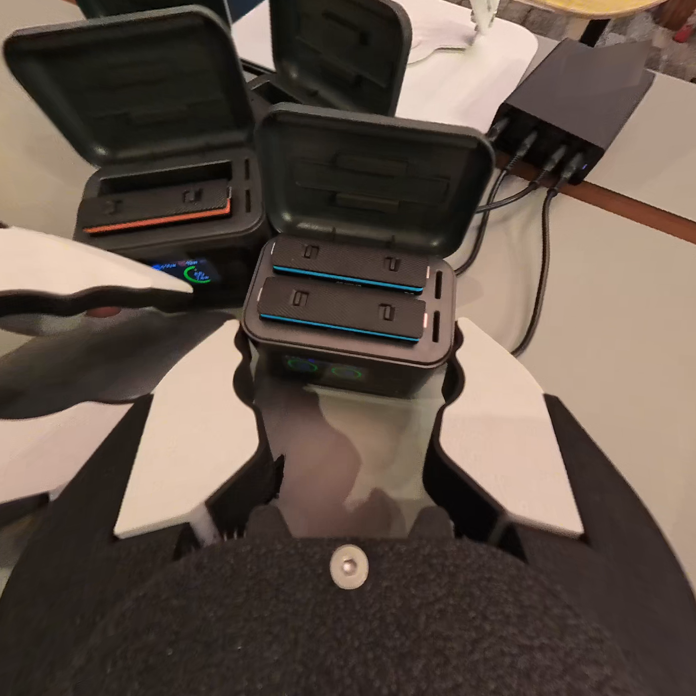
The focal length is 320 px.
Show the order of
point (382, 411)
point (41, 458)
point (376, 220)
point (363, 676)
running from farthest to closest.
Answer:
point (382, 411) → point (376, 220) → point (41, 458) → point (363, 676)

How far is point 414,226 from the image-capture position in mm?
125

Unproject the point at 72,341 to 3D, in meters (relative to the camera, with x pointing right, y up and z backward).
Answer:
(-0.136, 0.004, -0.160)

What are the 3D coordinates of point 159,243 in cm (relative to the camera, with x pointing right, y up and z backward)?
(-7.1, 4.0, -12.0)

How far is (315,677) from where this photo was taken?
1.60 inches

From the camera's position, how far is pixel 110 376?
0.154 m

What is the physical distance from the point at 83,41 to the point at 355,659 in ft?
0.585

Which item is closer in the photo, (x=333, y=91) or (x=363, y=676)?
(x=363, y=676)

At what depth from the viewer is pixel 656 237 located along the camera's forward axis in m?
0.196

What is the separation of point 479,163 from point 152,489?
4.84 inches

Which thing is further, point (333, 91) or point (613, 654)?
point (333, 91)

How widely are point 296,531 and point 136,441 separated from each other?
84mm

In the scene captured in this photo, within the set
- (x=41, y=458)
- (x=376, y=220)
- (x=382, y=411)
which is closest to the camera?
(x=41, y=458)

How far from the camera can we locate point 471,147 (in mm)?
96

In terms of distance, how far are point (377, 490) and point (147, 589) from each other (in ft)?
0.343

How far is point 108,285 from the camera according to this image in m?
0.110

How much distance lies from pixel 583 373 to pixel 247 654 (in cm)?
18.0

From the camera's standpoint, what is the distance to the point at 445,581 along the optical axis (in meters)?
0.049

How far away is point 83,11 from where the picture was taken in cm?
16.7

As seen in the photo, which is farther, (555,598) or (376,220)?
(376,220)

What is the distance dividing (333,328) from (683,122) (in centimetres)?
33.0

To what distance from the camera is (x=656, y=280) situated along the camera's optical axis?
0.185 meters

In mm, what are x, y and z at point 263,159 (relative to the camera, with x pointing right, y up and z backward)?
(-29, 64, -108)
